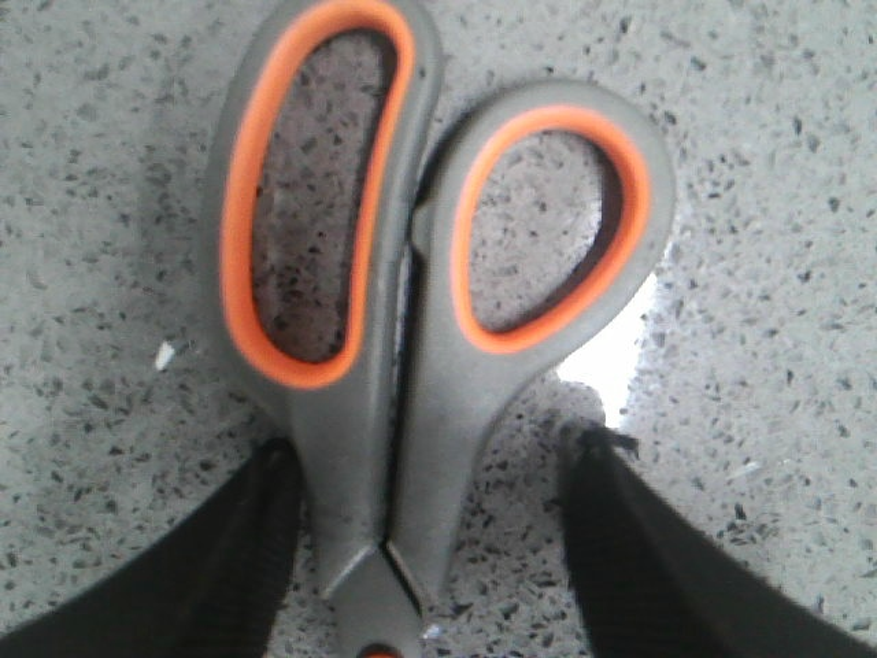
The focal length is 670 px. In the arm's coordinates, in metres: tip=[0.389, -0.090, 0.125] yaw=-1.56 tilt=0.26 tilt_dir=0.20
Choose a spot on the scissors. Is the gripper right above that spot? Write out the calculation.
Scissors: pixel (399, 413)
Spot straight below the gripper: (437, 491)
Error right in the picture ≈ -0.008 m
Error up in the picture ≈ 0.014 m
Picture right, in the arm's axes = (cos(yaw), sin(yaw)) = (cos(-1.56), sin(-1.56)) = (0.011, -1.000)
Picture up, in the arm's axes = (-sin(yaw), cos(yaw)) = (1.000, 0.011)
Move = error right · picture right + error up · picture up = -0.008 · (0.011, -1.000) + 0.014 · (1.000, 0.011) = (0.014, 0.008) m
Goal = tip + move = (0.389, -0.090) + (0.014, 0.008) = (0.403, -0.082) m
Distance to move = √(0.014² + 0.008²) = 0.016 m
Lined up (within 0.02 m)? 0.016 < 0.02, so yes
